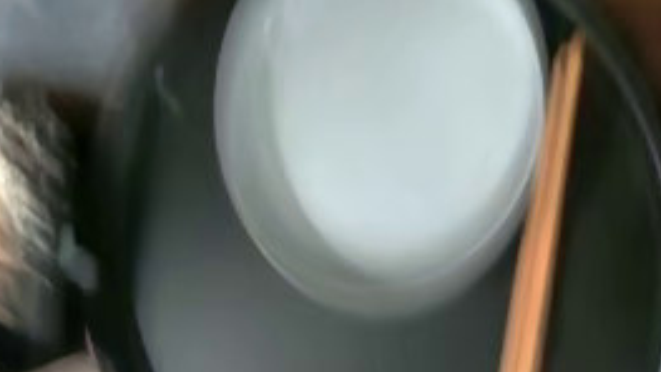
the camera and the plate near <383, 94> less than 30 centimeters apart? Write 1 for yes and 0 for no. 0
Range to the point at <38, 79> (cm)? 58.2 centimeters, roughly.
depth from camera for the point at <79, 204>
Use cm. It's roughly 55.3 centimeters from the lens.
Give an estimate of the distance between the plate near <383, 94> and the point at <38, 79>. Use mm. About 276 millimeters apart.
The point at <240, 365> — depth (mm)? It's about 475 millimeters away.
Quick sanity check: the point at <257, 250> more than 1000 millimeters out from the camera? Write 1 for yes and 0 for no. 0
